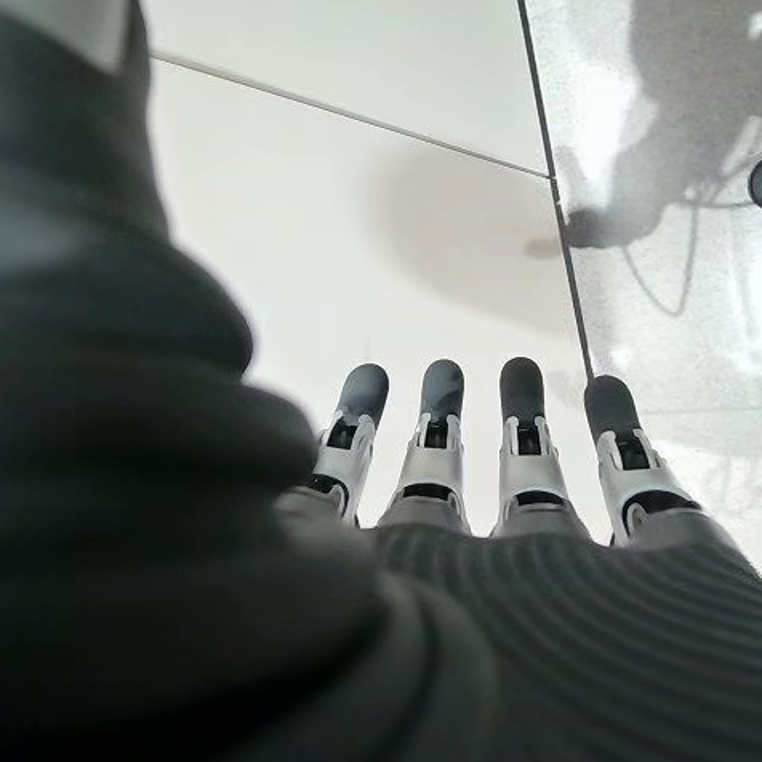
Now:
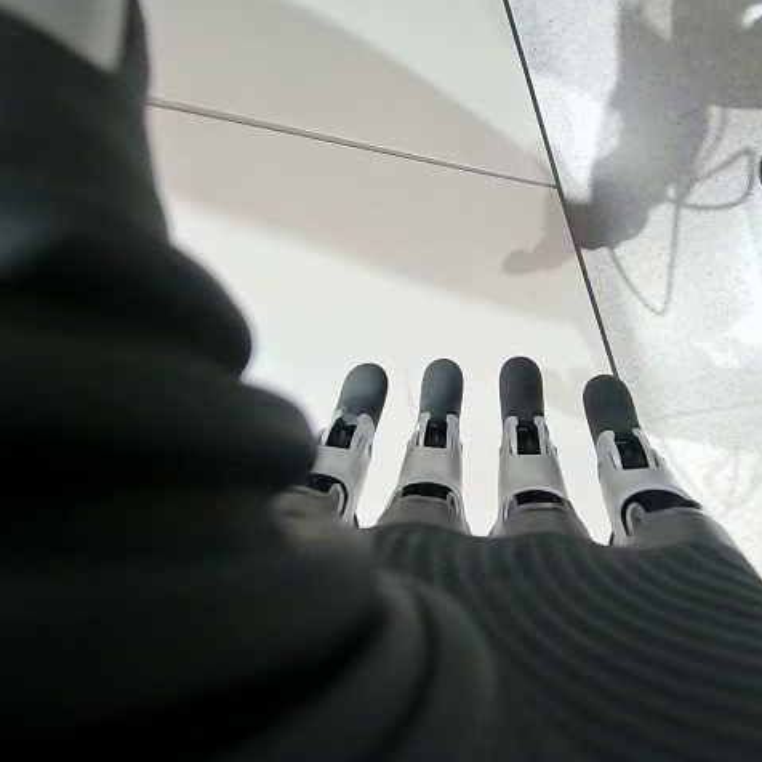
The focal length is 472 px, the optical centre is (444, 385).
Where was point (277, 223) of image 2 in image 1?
[251, 184]
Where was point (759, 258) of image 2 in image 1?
[739, 268]
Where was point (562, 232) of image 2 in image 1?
[552, 228]
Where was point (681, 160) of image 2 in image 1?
[674, 163]
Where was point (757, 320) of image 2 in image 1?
[731, 330]
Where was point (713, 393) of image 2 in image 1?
[681, 396]
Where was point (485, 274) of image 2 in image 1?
[464, 257]
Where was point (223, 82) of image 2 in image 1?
[207, 37]
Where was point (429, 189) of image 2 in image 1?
[414, 166]
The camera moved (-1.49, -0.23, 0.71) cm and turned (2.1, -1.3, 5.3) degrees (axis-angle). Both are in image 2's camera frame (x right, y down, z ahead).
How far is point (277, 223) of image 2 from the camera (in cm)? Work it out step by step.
In image 1: (251, 184)
Lens distortion: small
Without the rotation = (251, 184) rotated by (-2.1, 1.3, -5.3) degrees = (249, 223)
Parallax in x = 249 - 277 = -28 px
Pixels from centre = 249 - 444 = -195 px
Depth = (focal length * move right - pixels from centre * move ahead) / parallax = (472 * (-1.49) - (-195) * 0.71) / (-28) = (-703.28 - (-138.45)) / (-28) = -564.83 / (-28) = 20.2 cm
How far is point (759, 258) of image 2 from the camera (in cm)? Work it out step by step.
In image 1: (739, 268)
Lens distortion: small
Without the rotation = (739, 268) rotated by (-2.1, 1.3, -5.3) degrees = (740, 257)
Parallax in x = 740 - 759 = -19 px
Pixels from centre = 740 - 444 = 296 px
Depth = (focal length * move right - pixels from centre * move ahead) / parallax = (472 * (-1.49) - 296 * 0.71) / (-19) = (-703.28 - 210.16) / (-19) = -913.44 / (-19) = 48.1 cm
